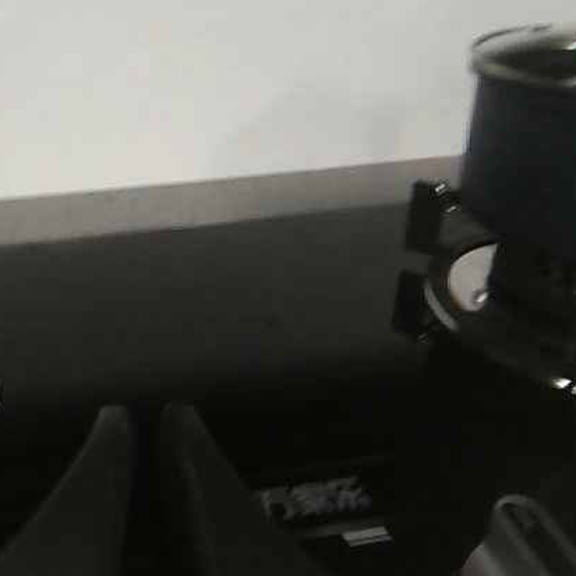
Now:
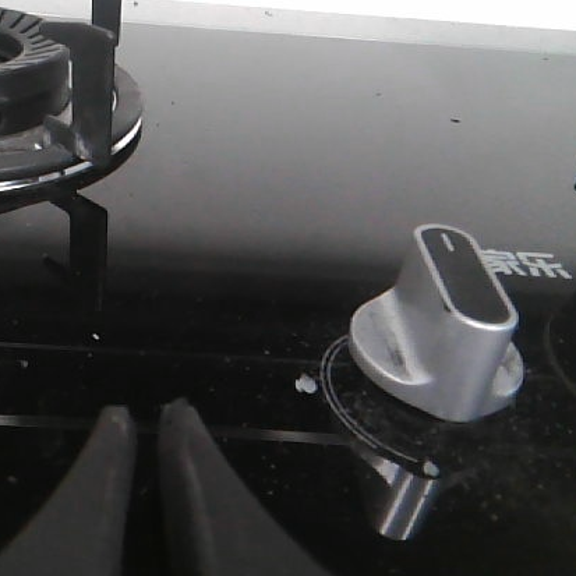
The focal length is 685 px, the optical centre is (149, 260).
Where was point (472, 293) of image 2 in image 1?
out of view
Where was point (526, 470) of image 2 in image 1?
out of view
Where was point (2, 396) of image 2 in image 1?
out of view
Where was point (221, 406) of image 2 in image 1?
out of view
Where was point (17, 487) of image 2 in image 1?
out of view
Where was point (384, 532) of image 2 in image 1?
out of view
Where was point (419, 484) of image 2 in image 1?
out of view
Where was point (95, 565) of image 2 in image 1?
on the gripper
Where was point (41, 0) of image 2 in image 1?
out of view
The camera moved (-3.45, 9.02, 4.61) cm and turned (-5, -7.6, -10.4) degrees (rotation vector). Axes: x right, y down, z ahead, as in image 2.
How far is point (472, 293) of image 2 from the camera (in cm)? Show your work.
Same point in image 1: out of view, so can't triangulate
Estimated depth ≈ 16.1 cm
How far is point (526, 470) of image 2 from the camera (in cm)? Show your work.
Same point in image 1: out of view, so can't triangulate
Estimated depth ≈ 16.8 cm
